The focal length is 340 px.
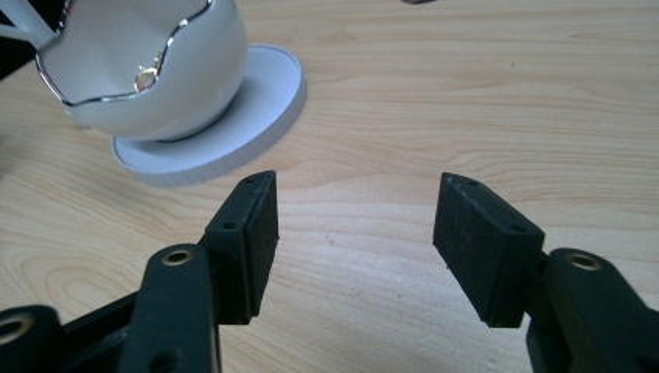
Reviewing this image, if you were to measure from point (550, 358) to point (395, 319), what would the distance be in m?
0.094

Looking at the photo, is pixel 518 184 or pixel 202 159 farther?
pixel 202 159

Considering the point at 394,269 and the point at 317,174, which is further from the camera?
the point at 317,174

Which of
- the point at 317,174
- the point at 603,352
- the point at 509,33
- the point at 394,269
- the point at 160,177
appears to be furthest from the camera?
the point at 509,33

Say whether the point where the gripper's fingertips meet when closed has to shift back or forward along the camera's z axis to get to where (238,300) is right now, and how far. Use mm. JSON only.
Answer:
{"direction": "back", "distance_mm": 37}

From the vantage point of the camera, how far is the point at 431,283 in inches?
6.20

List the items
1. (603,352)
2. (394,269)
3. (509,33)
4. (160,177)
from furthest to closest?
(509,33) > (160,177) > (394,269) > (603,352)

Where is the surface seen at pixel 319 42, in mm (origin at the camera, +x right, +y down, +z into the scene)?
(-9, -141, 332)

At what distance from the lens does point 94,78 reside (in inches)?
10.08

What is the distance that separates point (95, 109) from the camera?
20.0cm

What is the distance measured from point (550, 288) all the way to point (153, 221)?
22.8 centimetres

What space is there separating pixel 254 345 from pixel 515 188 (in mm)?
154

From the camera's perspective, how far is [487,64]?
251 millimetres

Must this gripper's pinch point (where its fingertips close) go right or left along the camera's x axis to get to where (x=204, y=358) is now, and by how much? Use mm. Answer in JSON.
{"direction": "left", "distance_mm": 26}

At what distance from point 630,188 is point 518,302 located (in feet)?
0.462

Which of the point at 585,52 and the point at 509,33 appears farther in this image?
the point at 509,33

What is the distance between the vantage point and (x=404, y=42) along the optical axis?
0.296m

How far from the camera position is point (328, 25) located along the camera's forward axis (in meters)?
0.352

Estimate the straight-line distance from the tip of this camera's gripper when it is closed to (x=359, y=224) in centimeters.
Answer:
7.6

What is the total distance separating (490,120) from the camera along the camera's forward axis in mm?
213

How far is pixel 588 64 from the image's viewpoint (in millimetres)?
226

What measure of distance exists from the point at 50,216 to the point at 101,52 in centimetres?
13.3

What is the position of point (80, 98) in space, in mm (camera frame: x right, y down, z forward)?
(-170, -60, 229)

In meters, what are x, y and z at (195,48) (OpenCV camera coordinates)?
(-0.079, -0.081, 0.198)

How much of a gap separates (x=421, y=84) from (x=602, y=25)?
0.460ft

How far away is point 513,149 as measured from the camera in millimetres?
195

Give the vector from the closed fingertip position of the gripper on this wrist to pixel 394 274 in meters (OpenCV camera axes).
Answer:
(0.023, 0.036, 0.052)
